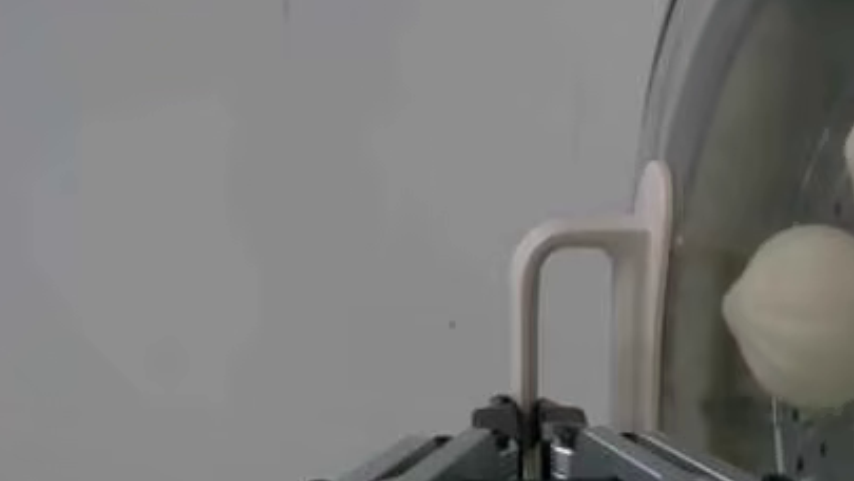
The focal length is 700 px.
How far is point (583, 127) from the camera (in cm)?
51.4
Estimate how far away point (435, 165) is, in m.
0.518
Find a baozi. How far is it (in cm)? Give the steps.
Pixel: (804, 311)
Endpoints: (803, 226), (803, 406)
Size in the image = 406 - 226 = 180 px
True size: about 7.4 cm
Distance from the camera = focal length * true size / size in the image = 700 * 7.4 / 180 = 28.8 cm
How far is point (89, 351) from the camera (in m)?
0.546
